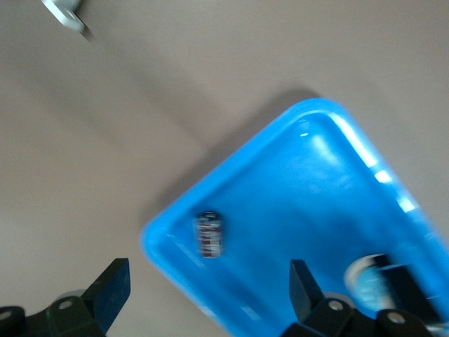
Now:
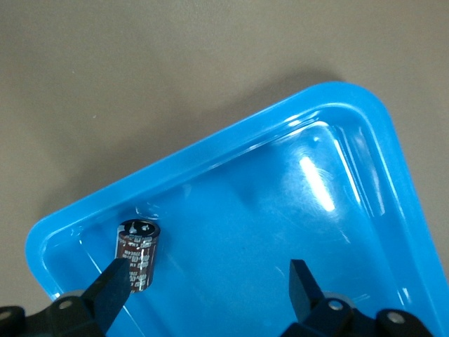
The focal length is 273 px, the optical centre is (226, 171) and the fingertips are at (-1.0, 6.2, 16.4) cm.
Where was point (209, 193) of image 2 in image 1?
[245, 185]
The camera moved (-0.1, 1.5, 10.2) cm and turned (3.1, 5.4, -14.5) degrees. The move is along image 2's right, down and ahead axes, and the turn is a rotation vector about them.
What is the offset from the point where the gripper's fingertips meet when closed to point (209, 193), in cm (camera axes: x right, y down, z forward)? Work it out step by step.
Match in image 1: (245, 185)
Lens distortion: small
Corrected for the turn = (245, 185) rotated by (-3.1, -5.4, 14.5) degrees = (214, 201)
Disparity in y = 201 - 193 = 8 px, too small to triangulate
Estimated depth ~ 20.2 cm
Right of the camera = (x - centre x) * depth / focal length = (209 - 226) * 20.2 / 273 = -1.3 cm
Down from the camera = (y - centre y) * depth / focal length = (193 - 171) * 20.2 / 273 = 1.6 cm
Offset = (right, down, depth) - fingertips = (-1.3, 1.6, 20.2) - (-1.0, 6.2, 16.4) = (-0.3, -4.6, 3.8) cm
Between the fingers? no
